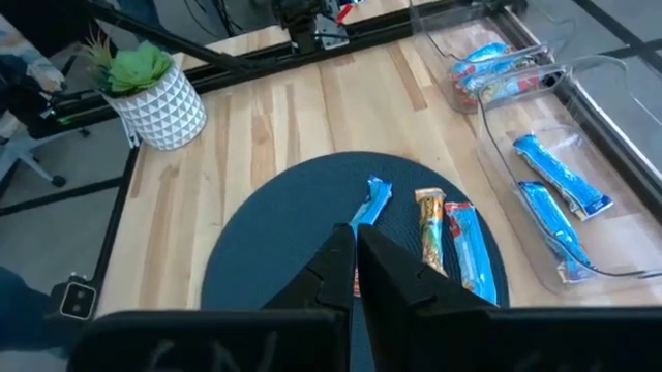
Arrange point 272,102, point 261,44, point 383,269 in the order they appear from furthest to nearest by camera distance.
point 261,44
point 272,102
point 383,269

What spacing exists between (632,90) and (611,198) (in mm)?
196

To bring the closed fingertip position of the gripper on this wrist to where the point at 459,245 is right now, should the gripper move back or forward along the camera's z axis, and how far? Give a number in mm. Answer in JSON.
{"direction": "forward", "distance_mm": 283}

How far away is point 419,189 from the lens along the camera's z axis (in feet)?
1.522

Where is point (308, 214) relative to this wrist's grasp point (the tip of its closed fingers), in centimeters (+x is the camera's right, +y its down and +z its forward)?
(-4.0, 2.6, 37.2)

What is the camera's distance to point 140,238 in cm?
52.4

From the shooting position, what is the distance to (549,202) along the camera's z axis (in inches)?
15.60

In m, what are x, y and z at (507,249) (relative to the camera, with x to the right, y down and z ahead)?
(0.211, 0.079, 0.398)

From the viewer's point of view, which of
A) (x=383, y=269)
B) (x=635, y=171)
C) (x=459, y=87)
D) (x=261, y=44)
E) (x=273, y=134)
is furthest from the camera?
(x=261, y=44)

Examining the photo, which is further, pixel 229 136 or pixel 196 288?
pixel 229 136

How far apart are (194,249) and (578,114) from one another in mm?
585

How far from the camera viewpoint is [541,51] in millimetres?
543

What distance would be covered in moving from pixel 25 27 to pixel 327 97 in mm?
495

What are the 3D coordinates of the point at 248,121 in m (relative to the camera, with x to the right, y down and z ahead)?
(-0.150, -0.115, 0.627)

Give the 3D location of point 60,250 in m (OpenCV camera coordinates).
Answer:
(-1.337, 0.336, 1.656)

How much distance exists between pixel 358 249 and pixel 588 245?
41.1 centimetres

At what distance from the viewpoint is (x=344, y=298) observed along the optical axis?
6.2 centimetres

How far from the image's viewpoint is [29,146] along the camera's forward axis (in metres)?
2.007

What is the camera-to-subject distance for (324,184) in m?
0.503

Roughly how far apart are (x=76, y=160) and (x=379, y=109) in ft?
7.229

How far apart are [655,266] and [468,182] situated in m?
0.208

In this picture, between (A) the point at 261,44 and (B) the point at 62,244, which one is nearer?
(A) the point at 261,44

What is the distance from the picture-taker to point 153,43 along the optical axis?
593 millimetres

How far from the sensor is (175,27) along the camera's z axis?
67.62 inches

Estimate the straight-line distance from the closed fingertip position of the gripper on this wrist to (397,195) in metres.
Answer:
0.368

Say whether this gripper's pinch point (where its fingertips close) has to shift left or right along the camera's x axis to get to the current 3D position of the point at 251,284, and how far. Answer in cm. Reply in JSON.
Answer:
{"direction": "left", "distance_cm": 11.2}
